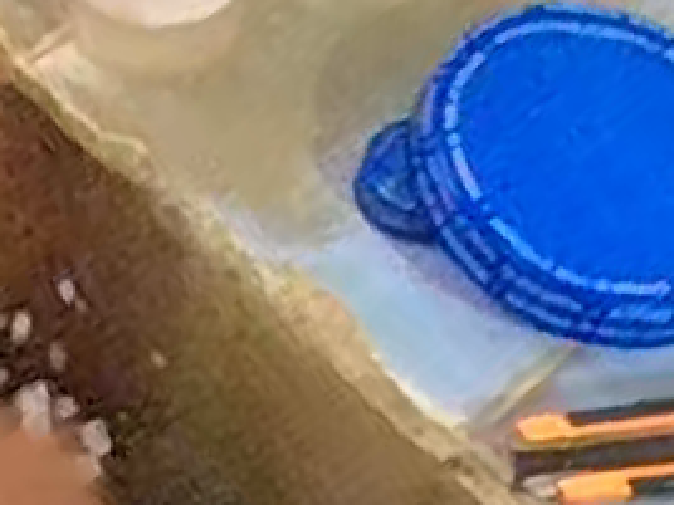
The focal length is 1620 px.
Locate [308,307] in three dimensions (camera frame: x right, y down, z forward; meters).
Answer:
(-0.009, 0.017, 0.511)

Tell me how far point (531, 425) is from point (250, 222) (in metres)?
0.115

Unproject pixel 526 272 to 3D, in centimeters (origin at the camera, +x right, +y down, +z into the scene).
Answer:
(5.7, 0.6, 49.3)

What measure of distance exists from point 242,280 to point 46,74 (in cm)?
10.6

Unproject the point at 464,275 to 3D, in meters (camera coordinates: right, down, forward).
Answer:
(0.039, 0.007, 0.506)

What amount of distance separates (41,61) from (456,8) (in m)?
0.152

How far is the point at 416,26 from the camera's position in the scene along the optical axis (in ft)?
1.933

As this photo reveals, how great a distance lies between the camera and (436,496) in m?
0.504

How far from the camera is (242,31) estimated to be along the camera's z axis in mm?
575

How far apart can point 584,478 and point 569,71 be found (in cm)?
13.8

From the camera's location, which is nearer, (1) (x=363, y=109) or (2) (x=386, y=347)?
(2) (x=386, y=347)

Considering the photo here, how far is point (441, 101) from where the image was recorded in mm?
517

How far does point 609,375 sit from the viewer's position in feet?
1.756

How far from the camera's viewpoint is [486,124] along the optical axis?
0.508 m

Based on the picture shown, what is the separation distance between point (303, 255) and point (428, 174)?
0.157 ft

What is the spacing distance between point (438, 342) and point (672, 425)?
0.074 meters

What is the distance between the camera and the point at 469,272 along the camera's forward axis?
50.1 centimetres

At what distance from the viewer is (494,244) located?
0.494m

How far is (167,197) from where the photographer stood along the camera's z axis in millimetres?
532
